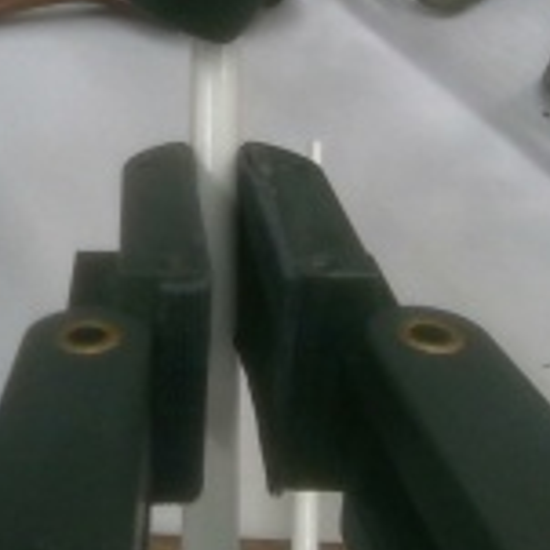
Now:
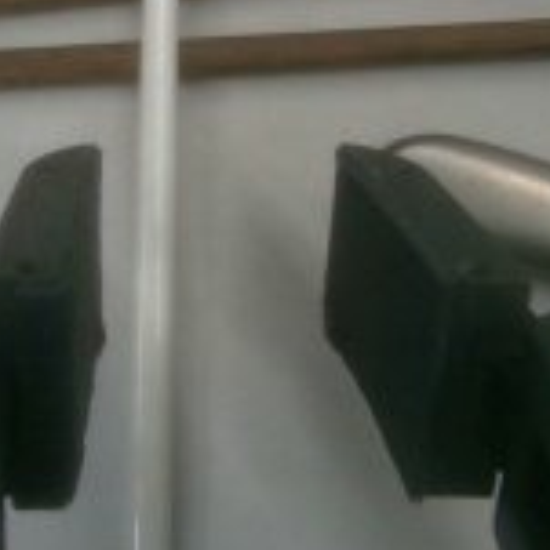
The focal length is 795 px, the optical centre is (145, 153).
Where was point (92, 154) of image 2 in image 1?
on the gripper
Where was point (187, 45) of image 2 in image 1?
out of view
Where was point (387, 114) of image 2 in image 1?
out of view
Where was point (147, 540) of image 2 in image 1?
out of view
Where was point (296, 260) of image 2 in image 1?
out of view
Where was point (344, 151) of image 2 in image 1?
on the gripper
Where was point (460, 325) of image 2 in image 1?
on the gripper
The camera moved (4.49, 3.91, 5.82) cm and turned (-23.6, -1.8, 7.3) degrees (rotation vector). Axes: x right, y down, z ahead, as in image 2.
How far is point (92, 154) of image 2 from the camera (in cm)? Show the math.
Match in image 1: it moves with the camera, so can't triangulate
Estimated depth ≈ 10.1 cm
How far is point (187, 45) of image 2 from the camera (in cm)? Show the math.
Match in image 1: out of view, so can't triangulate
Estimated depth ≈ 14.2 cm
